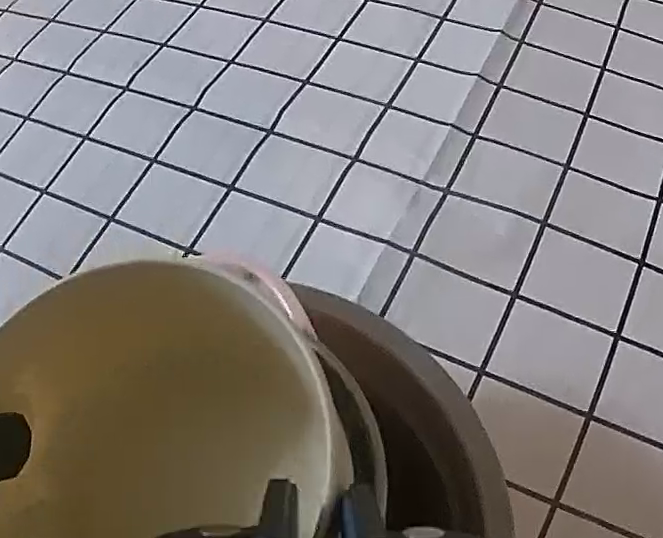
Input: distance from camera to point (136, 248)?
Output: 35.3 centimeters.
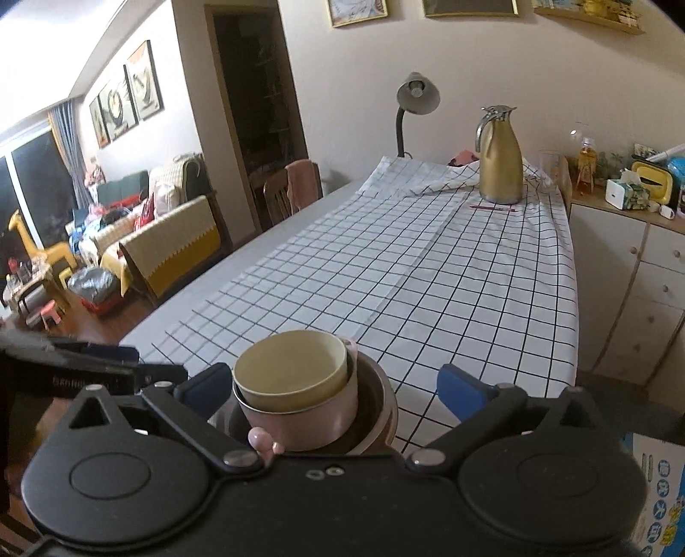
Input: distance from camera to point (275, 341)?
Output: 35.2 centimeters.
